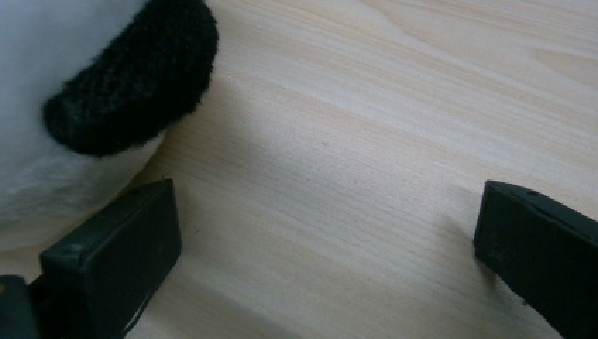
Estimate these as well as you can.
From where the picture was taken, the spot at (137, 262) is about 6.5 centimetres away.
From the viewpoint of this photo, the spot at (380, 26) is 14.4 centimetres away.
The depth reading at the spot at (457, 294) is 9.2 centimetres.
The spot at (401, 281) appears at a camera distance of 9.3 centimetres.
